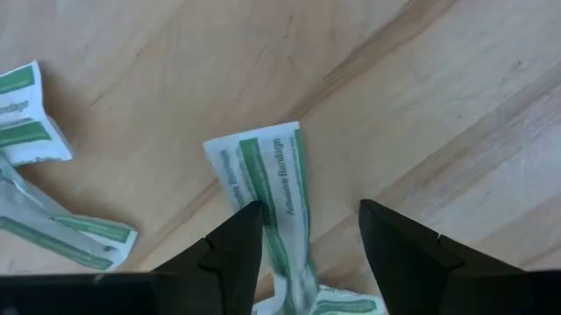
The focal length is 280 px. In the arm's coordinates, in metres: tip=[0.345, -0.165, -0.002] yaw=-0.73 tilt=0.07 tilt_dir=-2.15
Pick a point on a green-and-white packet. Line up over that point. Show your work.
Green-and-white packet: pixel (256, 157)
Spot straight below the gripper: (309, 209)
Error right in the picture: about -0.019 m
Error up in the picture: about 0.022 m
Picture right, in the arm's axes = (cos(yaw), sin(yaw)) = (cos(-0.73), sin(-0.73)) = (0.745, -0.667)
Picture up, in the arm's axes = (-sin(yaw), cos(yaw)) = (0.667, 0.745)
Move = error right * picture right + error up * picture up = -0.019 * (0.745, -0.667) + 0.022 * (0.667, 0.745) = (0.001, 0.029) m
Target = tip + move = (0.345, -0.165) + (0.001, 0.029) = (0.346, -0.136) m
Distance to move = sqrt(0.001^2 + 0.029^2) = 0.029 m
Already lined up (within 0.02 m)? 0.029 >= 0.02, so no
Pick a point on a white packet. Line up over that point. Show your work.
White packet: pixel (33, 143)
Spot straight below the gripper: (309, 209)
Error right in the picture: about -0.097 m
Error up in the picture: about 0.029 m
Picture right, in the arm's axes = (cos(yaw), sin(yaw)) = (cos(-0.73), sin(-0.73)) = (0.745, -0.667)
Picture up, in the arm's axes = (-sin(yaw), cos(yaw)) = (0.667, 0.745)
Move = error right * picture right + error up * picture up = -0.097 * (0.745, -0.667) + 0.029 * (0.667, 0.745) = (-0.053, 0.086) m
Target = tip + move = (0.345, -0.165) + (-0.053, 0.086) = (0.292, -0.079) m
Distance to move = sqrt((-0.053)^2 + 0.086^2) = 0.101 m
Already lined up (within 0.02 m)? 0.101 >= 0.02, so no
